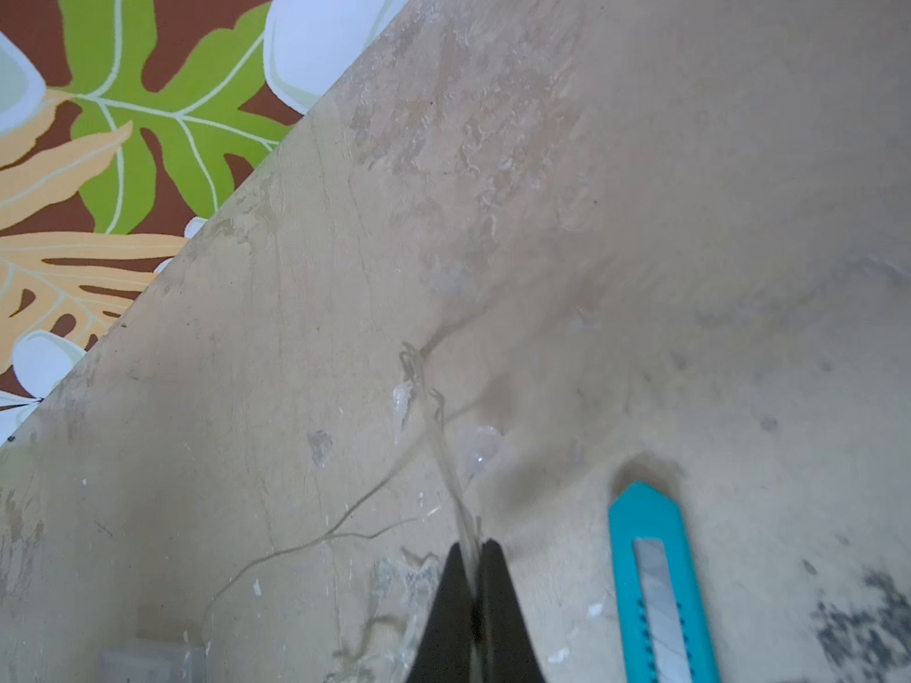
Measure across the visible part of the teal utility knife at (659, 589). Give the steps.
Real size: about 2.5 cm
Edge pixels: (616, 595), (697, 585)
Size in the image = sqrt((697 - 616)^2 + (595 - 585)^2) = 82 px
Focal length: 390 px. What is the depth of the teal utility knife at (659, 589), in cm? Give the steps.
Distance = focal length * real size / size in the image = 390 * 2.5 / 82 = 11.9 cm
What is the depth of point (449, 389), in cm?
18.0
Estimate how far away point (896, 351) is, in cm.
11.7
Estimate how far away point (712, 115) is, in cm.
14.5
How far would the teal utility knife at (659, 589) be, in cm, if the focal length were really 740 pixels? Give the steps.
Distance = focal length * real size / size in the image = 740 * 2.5 / 82 = 22.6 cm
